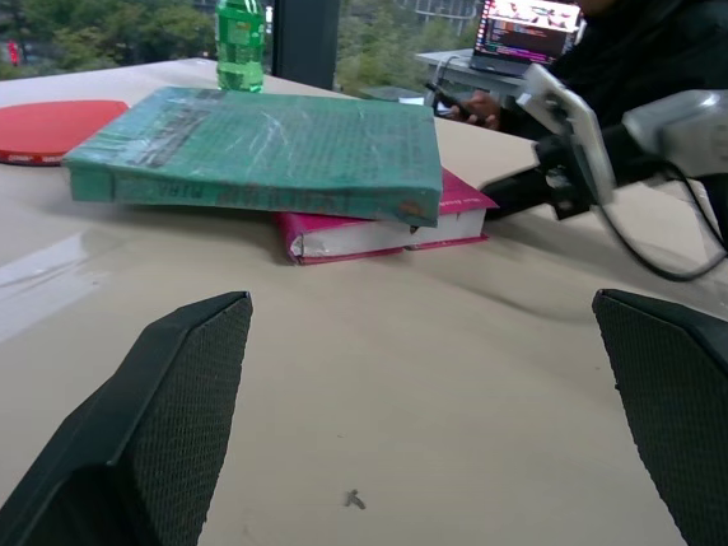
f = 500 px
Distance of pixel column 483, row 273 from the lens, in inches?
13.2 in.
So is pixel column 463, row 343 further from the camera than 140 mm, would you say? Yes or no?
Yes.
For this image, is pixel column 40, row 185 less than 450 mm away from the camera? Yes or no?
Yes.
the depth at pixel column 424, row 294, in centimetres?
30.5 cm.
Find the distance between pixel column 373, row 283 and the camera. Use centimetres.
30.8 cm.
